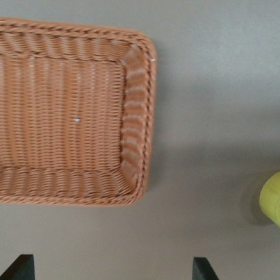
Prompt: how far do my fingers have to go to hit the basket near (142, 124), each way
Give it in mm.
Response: 27mm to the right, then 106mm up, then 226mm forward

